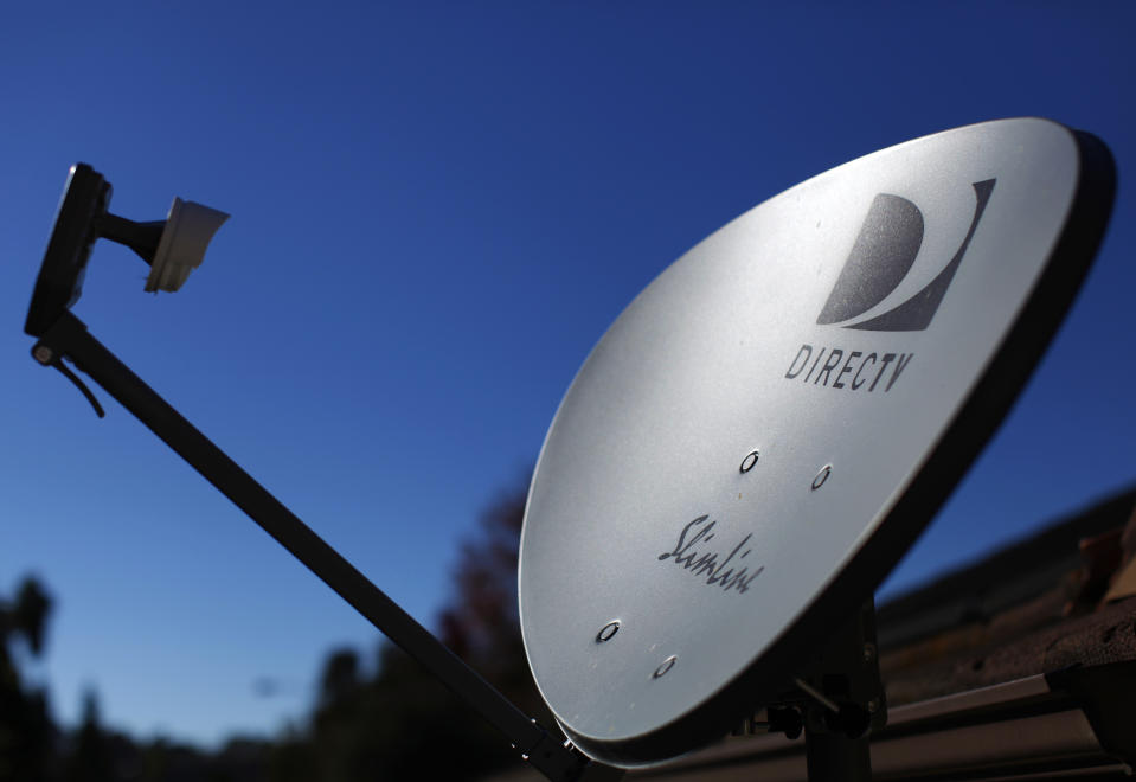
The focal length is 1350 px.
Input: Can you estimate how wide the lnb feed horn actually is?
Output: 0.20m
Input: Compute the depth of the satellite dish at pixel (789,427) in camera coordinates.
Output: 1.34m
Input: What is the depth value of the lnb feed horn?
Output: 1.39m
